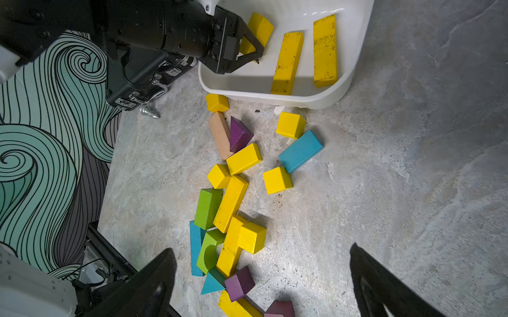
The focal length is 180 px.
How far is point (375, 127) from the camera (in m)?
0.23
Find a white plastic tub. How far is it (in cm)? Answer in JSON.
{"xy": [246, 85], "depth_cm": 33.2}
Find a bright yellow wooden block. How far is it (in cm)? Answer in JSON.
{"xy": [284, 75], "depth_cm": 28.2}
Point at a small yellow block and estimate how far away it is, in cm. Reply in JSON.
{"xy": [217, 103], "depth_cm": 33.0}
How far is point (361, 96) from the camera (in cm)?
24.1
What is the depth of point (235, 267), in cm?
29.9
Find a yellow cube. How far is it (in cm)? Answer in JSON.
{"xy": [291, 122], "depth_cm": 25.2}
